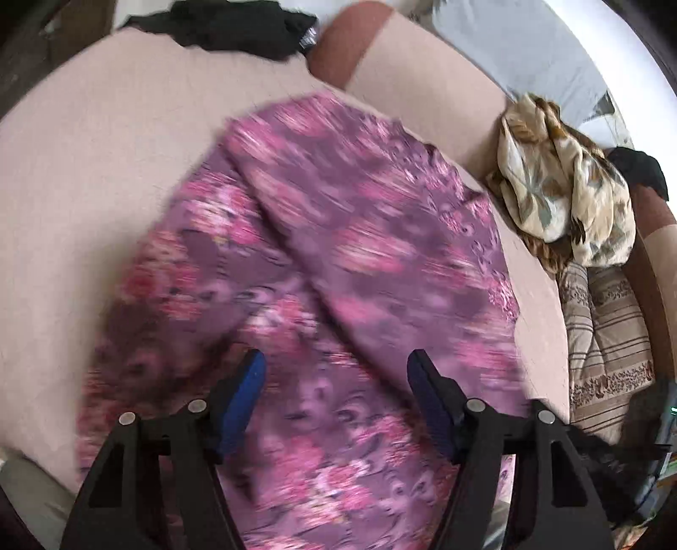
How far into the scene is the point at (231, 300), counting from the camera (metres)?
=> Around 0.168 meters.
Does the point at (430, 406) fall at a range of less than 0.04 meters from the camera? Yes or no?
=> No.
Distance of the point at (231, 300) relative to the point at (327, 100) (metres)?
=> Around 0.351 meters.
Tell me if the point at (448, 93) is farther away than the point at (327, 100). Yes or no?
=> Yes.
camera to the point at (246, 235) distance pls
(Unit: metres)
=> Around 0.197 meters.
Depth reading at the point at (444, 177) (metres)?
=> Around 0.374 meters.
